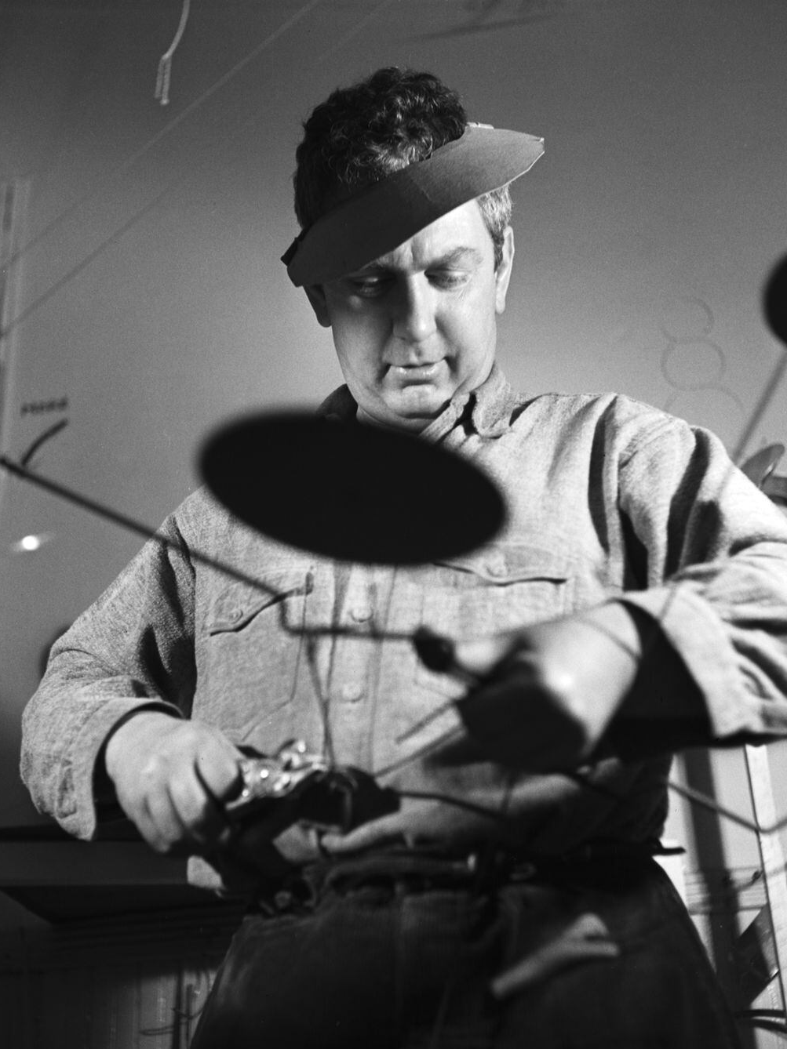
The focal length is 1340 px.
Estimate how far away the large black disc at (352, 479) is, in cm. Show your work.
Edge pixels: (198, 454), (504, 525)
True size ~ 19.4 cm
Apparent size = sqrt((504 - 198)**2 + (525 - 454)**2) = 314 px
Distance from the camera = focal length * true size / apparent size = 1340 * 19.4 / 314 = 82.8 cm
